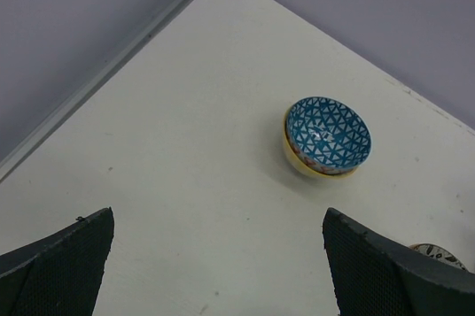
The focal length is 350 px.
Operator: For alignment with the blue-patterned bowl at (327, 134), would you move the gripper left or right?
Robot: Right
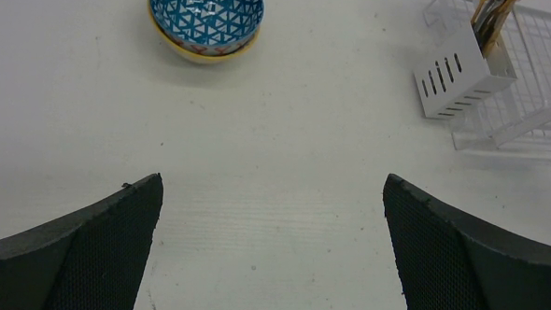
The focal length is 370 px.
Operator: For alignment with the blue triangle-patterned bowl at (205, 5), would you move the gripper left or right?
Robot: Left
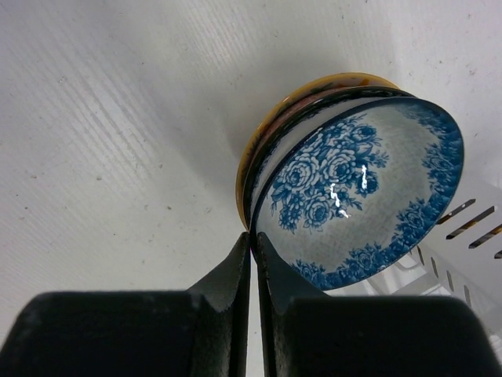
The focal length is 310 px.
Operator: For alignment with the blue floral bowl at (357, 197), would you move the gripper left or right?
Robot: Right
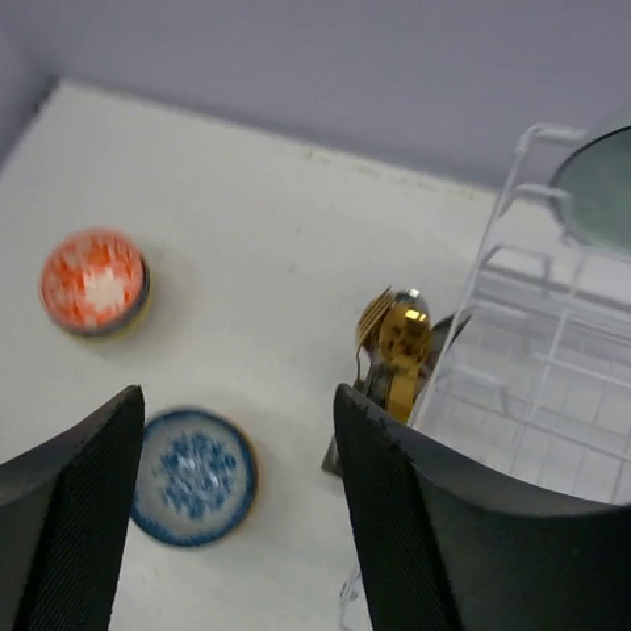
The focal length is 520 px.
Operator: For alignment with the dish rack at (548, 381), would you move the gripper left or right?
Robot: Right
